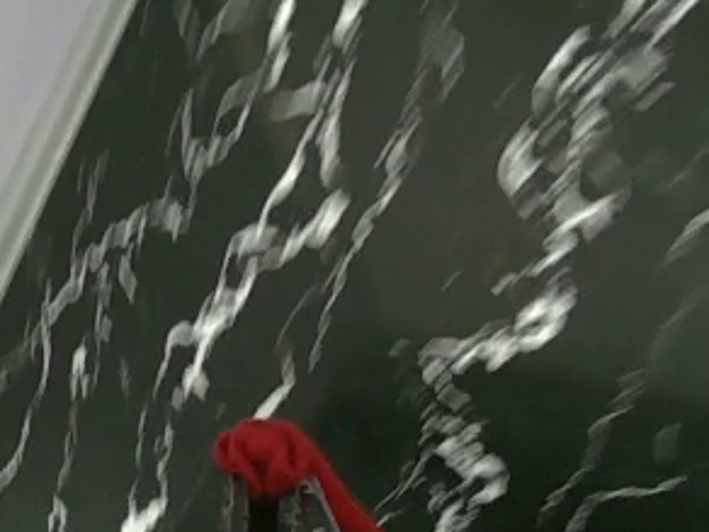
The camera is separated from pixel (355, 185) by 17.5 in.
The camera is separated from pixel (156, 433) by 16.1 in.
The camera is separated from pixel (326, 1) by 19.2 in.
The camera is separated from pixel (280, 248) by 17.2 in.
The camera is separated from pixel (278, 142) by 18.1 in.
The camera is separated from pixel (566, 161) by 17.1 in.
